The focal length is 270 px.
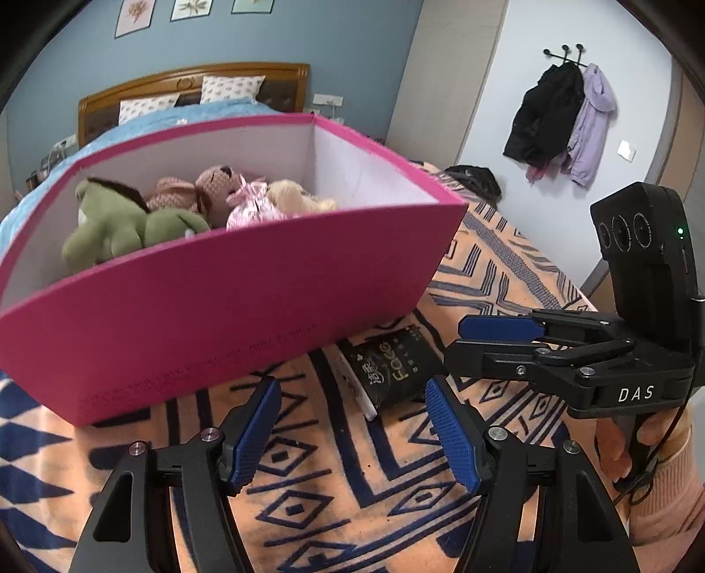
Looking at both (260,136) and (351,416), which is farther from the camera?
(260,136)

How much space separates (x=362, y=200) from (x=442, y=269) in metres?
0.114

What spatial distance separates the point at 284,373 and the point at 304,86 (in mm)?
2163

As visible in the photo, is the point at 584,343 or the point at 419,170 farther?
the point at 419,170

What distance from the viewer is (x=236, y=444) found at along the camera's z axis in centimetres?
7.0

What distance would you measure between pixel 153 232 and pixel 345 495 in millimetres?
204

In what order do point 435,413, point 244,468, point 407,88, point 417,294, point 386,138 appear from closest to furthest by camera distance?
point 244,468 < point 435,413 < point 417,294 < point 407,88 < point 386,138

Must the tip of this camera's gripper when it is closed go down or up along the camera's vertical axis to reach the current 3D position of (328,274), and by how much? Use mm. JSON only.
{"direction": "up", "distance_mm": 53}

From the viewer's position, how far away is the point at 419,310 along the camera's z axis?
0.770ft

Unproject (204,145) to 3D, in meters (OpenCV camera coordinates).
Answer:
(-0.163, -0.180, 0.222)

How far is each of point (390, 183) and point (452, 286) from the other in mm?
124

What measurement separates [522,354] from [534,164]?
1524mm

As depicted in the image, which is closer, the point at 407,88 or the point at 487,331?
the point at 487,331

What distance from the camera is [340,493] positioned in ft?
0.418

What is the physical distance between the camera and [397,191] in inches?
7.91

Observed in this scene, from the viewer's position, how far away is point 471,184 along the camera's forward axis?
134.9 cm

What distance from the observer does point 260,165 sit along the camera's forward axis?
0.278m

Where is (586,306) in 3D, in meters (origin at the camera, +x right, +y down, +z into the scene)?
(0.373, -0.006, 0.319)

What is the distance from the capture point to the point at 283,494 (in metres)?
0.120

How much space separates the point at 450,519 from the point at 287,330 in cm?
15.4

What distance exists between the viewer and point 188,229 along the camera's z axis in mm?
158

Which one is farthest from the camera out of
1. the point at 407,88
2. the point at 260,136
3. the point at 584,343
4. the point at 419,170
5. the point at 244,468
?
the point at 407,88

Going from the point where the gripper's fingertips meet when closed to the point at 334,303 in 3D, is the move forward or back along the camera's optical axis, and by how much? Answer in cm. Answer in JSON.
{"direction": "forward", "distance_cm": 2.5}

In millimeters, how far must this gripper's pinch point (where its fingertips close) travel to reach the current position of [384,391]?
35

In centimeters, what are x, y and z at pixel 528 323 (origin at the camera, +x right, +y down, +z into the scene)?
(11.2, 0.8, 14.9)

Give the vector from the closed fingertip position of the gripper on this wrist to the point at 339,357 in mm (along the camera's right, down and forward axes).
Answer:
(-10, -3, 56)

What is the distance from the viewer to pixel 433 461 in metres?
0.149
